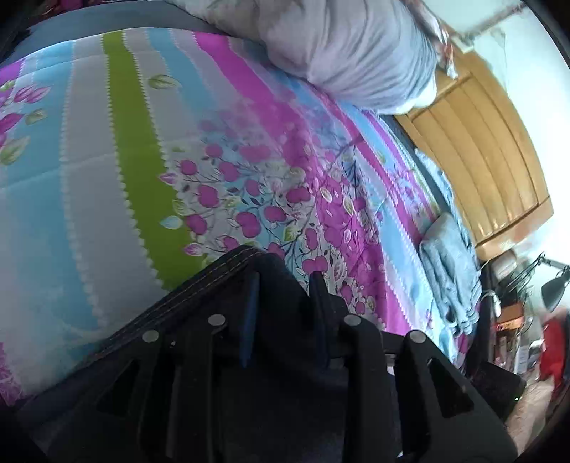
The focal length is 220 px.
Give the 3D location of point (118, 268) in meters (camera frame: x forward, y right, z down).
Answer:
(0.104, -0.097, 0.024)

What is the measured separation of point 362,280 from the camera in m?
0.222

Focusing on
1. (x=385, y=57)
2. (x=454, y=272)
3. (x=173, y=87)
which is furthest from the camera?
(x=454, y=272)

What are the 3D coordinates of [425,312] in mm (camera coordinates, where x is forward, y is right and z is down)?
(270, 224, 130)

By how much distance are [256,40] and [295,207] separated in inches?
15.41

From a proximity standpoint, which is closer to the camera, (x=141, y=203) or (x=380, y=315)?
(x=141, y=203)

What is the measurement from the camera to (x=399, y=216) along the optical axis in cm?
33.9

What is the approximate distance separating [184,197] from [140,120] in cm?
9.0

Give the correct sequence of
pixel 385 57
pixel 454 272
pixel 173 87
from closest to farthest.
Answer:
pixel 173 87
pixel 385 57
pixel 454 272

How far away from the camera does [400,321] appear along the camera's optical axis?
0.759ft

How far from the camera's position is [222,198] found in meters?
0.168

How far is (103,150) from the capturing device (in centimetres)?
12.1

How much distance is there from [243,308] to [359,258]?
0.181m

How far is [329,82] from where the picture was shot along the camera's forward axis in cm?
32.6

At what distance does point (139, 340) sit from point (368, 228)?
0.871 feet

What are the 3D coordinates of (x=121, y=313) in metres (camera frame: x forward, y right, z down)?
(0.095, -0.091, 0.049)

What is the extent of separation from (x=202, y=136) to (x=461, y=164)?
866 millimetres

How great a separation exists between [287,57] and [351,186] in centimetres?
24.5

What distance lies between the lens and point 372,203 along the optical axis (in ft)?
0.976

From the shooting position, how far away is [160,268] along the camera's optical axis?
12.3cm

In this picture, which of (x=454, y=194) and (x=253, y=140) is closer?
(x=253, y=140)

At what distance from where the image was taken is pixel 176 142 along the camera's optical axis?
162mm

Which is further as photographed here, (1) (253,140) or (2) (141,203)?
(1) (253,140)
